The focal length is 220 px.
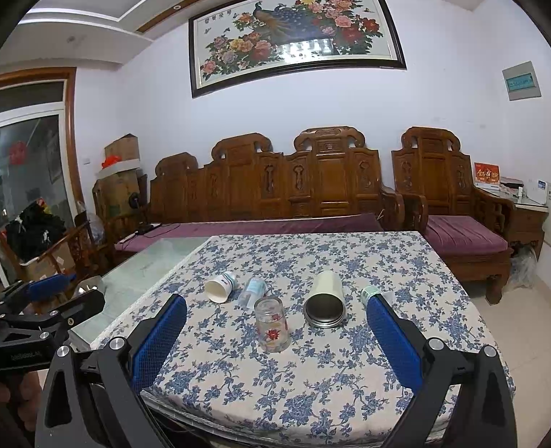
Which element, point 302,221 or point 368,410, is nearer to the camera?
point 368,410

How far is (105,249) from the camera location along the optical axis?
1.560 metres

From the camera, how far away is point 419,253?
66.1cm

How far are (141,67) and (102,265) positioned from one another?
215.4 cm

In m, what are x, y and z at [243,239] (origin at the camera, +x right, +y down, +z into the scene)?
(-0.147, 0.070, 1.014)

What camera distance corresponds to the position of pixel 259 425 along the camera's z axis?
0.241 m

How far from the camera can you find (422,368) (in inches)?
2.12

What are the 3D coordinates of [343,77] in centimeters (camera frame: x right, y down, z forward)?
(50.7, -110.5, 135.0)

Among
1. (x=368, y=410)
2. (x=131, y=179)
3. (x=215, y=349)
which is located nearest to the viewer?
(x=368, y=410)

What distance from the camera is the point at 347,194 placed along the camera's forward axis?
150.2 cm

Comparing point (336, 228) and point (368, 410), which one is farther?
point (336, 228)

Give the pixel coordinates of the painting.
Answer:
(296, 38)

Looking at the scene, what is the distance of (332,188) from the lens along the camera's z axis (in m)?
1.529

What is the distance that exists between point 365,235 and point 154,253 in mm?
987

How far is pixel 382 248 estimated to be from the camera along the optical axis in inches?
29.44

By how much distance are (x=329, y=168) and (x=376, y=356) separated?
1.368 m

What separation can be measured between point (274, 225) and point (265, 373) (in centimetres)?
118.6

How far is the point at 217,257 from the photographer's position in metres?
0.842
